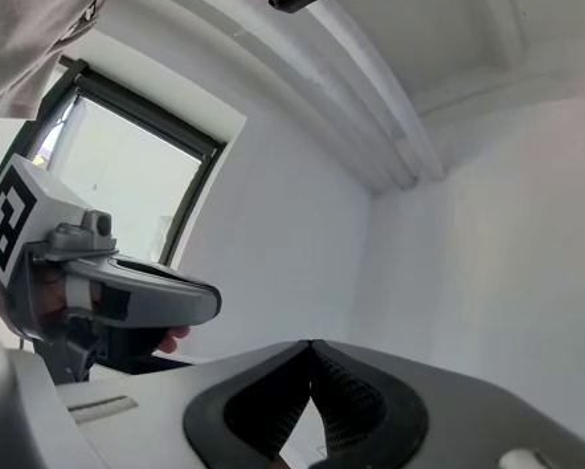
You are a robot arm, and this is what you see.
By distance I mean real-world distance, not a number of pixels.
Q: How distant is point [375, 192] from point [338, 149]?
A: about 47.6 cm
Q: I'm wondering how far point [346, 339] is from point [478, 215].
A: about 103.4 cm
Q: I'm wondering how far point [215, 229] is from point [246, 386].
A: about 71.6 cm
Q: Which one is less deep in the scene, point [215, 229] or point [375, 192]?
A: point [215, 229]
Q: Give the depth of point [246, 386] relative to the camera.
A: about 6.0 cm
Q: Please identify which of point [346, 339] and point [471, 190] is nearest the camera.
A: point [471, 190]
